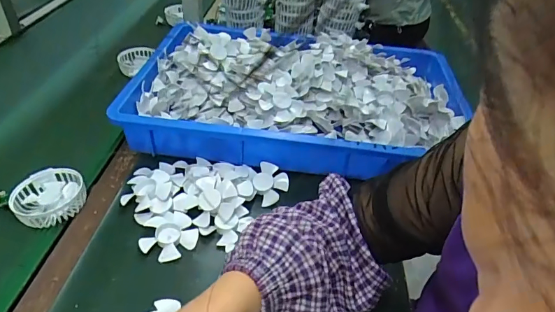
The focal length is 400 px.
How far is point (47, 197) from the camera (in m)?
0.54
